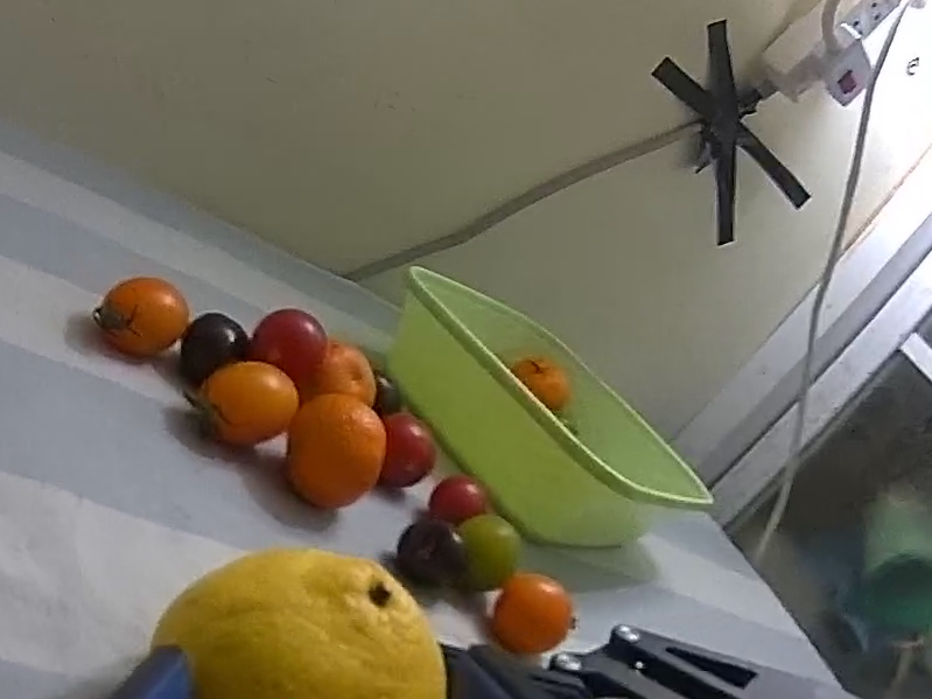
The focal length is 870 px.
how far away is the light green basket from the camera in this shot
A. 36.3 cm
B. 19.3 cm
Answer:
A
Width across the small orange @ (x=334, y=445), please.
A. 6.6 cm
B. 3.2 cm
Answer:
B
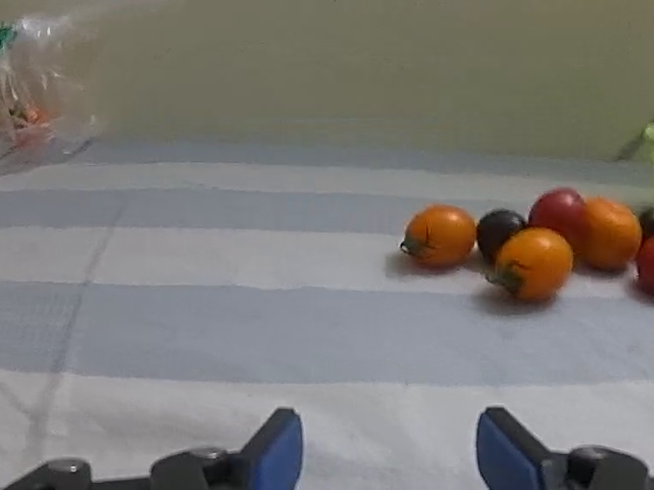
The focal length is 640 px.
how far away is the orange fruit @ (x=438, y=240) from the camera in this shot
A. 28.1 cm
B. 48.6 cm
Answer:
A
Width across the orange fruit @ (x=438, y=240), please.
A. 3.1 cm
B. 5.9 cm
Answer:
A
